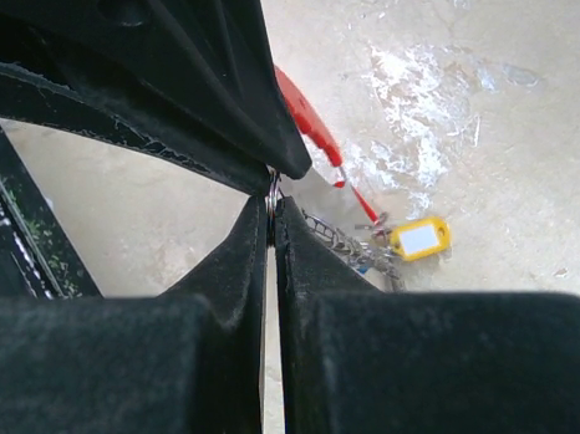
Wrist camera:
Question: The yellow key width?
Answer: Around 0.9 in, I'd say.

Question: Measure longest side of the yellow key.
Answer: 1.5 in or so.

